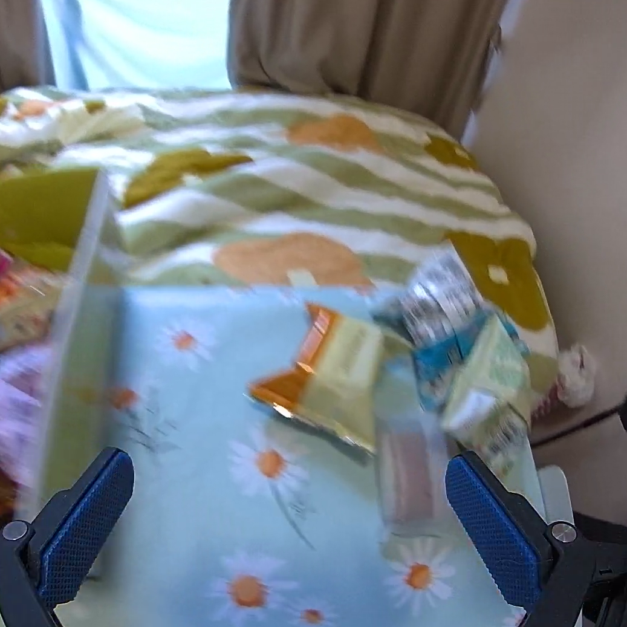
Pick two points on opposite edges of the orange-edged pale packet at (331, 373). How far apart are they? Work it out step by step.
True span: about 9.0 cm
Edge pixels: (308, 425), (356, 318)
Span in the image = sqrt((356 - 308)^2 + (425 - 318)^2) = 117 px
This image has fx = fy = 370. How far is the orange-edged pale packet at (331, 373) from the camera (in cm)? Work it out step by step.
Depth = focal length * true span / span in the image = 370 * 9.0 / 117 = 28.5 cm
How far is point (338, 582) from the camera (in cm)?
23.3
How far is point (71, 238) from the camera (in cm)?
30.4
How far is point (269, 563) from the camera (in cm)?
23.6
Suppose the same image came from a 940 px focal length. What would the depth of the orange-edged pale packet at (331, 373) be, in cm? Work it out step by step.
Depth = focal length * true span / span in the image = 940 * 9.0 / 117 = 72.3 cm
